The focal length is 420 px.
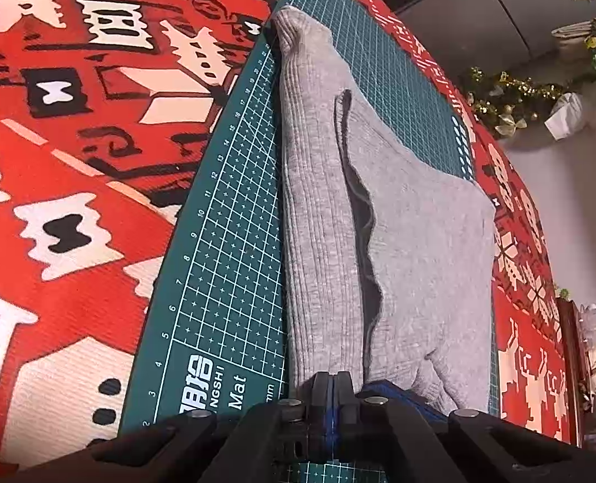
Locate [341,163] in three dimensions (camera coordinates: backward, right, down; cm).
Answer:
(-20.0, 2.1, -3.8)

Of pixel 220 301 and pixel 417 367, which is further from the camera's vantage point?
pixel 417 367

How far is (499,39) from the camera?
1425 mm

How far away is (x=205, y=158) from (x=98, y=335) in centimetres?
8.5

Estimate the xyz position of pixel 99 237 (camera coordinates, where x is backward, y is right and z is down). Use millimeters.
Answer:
(-125, -65, -3)

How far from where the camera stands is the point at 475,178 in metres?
0.441

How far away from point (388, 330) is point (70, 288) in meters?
0.135

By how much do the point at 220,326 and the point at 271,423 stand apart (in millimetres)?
61

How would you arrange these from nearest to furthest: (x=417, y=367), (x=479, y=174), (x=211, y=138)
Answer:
(x=211, y=138)
(x=417, y=367)
(x=479, y=174)

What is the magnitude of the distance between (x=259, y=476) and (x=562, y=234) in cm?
139.2

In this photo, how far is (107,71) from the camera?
146 mm

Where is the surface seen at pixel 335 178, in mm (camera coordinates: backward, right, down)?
(-193, 17, -30)

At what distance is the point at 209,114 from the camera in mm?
180

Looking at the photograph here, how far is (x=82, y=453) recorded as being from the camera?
6.7 cm

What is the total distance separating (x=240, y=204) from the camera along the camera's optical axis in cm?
17.3

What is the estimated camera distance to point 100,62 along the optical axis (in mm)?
145

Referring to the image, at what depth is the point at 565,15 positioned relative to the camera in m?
1.225

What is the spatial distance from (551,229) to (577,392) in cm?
72.1

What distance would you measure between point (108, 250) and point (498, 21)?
1.746m

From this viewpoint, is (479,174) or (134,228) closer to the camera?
(134,228)

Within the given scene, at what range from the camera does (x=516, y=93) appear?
53.60 inches

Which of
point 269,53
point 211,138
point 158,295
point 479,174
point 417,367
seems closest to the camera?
point 158,295

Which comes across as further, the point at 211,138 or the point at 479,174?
the point at 479,174
